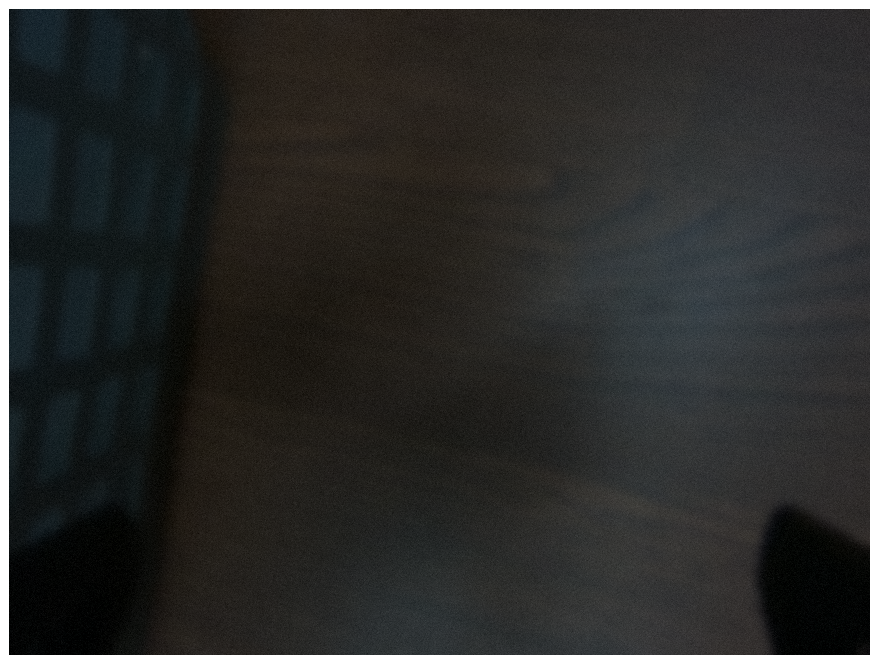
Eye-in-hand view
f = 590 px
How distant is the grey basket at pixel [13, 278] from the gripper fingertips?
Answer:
About 121 millimeters.
